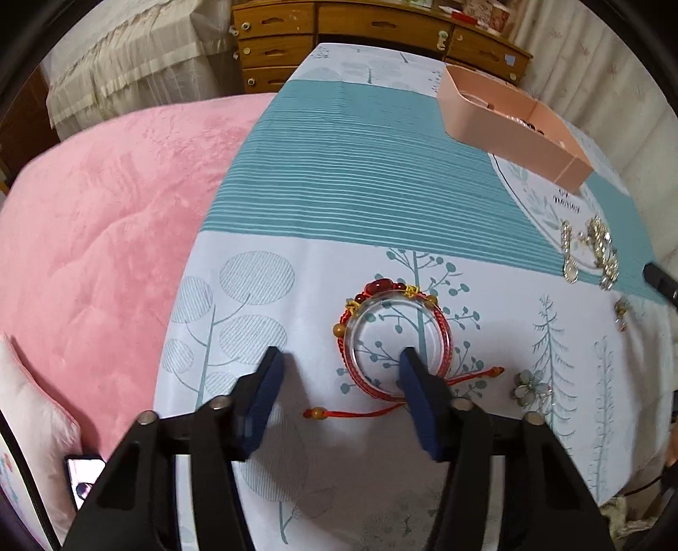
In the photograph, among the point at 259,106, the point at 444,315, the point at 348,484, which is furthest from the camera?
the point at 259,106

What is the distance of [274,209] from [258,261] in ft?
0.126

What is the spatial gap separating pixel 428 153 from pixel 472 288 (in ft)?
0.396

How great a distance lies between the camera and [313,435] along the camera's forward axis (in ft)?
0.367

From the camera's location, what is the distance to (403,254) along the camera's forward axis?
0.151 metres

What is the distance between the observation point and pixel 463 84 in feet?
0.735

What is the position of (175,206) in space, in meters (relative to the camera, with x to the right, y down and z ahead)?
(-0.237, -0.119, 0.315)

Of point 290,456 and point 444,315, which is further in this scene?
point 444,315

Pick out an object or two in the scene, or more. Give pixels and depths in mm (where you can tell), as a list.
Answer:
- red cord bracelet (440,323)
- flower brooch (529,387): 121 mm
- tablecloth (295,204): 161 mm

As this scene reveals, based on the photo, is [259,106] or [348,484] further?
[259,106]

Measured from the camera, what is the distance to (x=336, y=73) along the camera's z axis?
0.811 ft

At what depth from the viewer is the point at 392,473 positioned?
10.5 centimetres

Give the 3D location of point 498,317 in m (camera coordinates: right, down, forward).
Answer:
(0.099, 0.018, 0.138)

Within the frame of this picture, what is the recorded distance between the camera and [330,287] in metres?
0.141

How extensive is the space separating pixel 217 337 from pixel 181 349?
0.024 metres

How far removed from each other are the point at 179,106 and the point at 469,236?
67.8 cm

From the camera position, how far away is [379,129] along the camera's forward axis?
19.8 cm

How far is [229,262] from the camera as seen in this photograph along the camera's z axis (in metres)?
0.144
